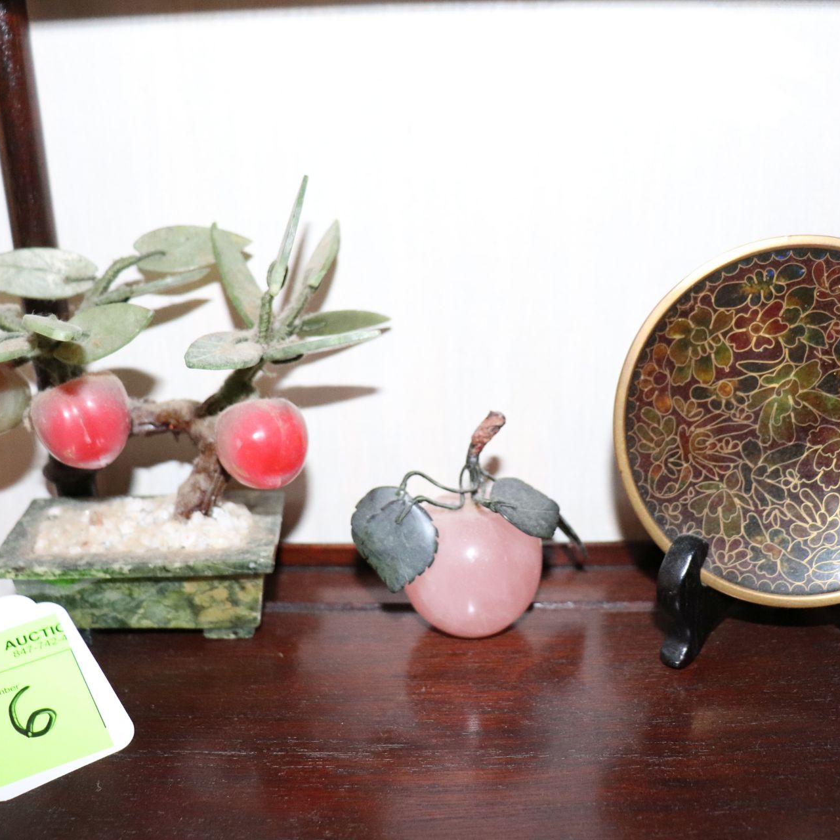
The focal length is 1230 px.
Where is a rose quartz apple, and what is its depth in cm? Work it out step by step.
Location: (477, 573)
Edge pixels: (444, 632), (504, 519)
Span in the image = √((504 − 444)² + (632 − 519)²) = 128 px
Physical span ≈ 3.8 cm
Depth = focal length × physical span / span in the image = 1230 × 3.8 / 128 = 36.5 cm
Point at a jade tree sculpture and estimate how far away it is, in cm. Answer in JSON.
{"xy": [111, 325], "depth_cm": 33.9}
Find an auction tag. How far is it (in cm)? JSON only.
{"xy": [22, 695], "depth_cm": 33.9}
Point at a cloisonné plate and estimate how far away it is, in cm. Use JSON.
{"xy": [803, 419], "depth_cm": 37.4}
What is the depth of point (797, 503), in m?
0.375
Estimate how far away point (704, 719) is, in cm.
34.3
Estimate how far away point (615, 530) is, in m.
0.421
